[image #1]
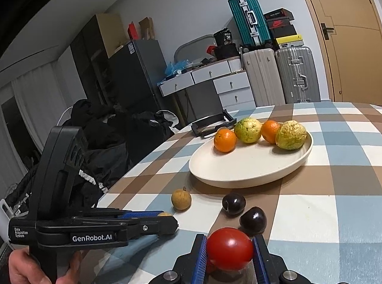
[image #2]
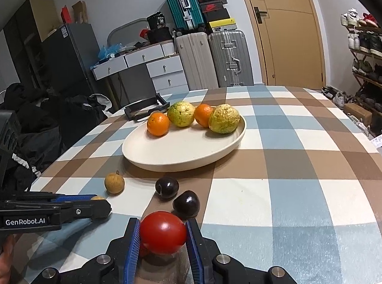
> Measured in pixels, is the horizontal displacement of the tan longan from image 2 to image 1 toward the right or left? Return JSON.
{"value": "right"}
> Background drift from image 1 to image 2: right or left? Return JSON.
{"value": "left"}
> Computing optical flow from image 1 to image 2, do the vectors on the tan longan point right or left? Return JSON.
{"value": "left"}
